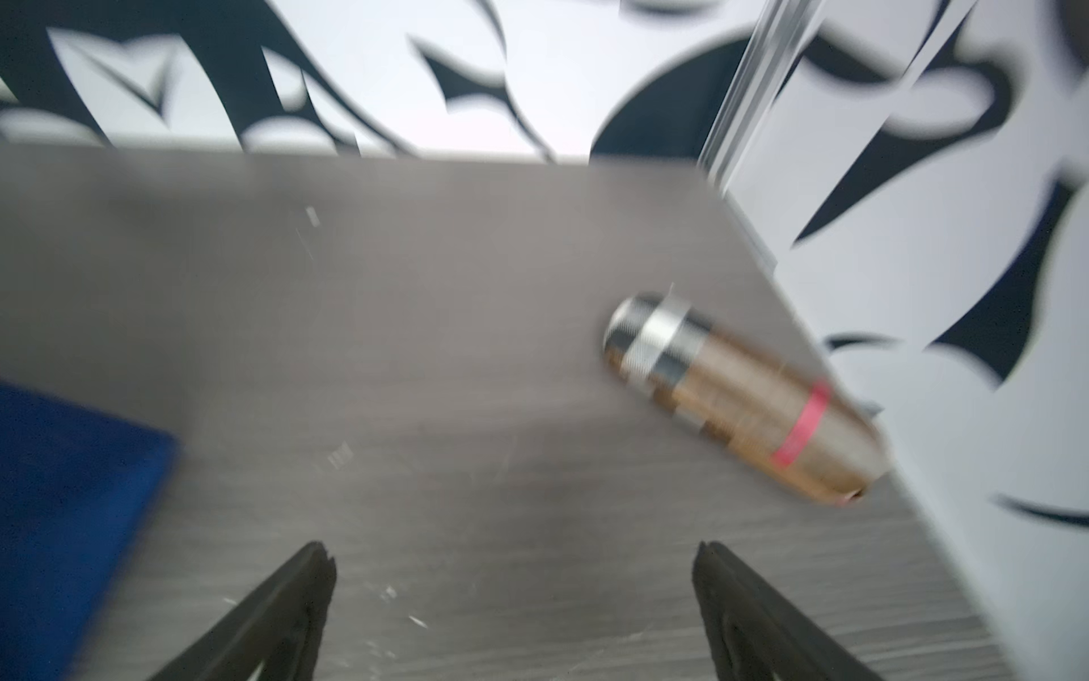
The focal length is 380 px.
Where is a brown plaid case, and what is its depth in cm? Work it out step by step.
Location: (780, 417)
Opposite edges: (722, 441), (770, 357)
Apparent size = sqrt((770 - 722)^2 + (441 - 357)^2) = 97 px
Real size: about 5.7 cm
Distance = focal length * real size / apparent size = 380 * 5.7 / 97 = 22.3 cm
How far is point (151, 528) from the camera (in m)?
0.186
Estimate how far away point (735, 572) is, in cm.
8.5
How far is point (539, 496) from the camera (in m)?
0.210
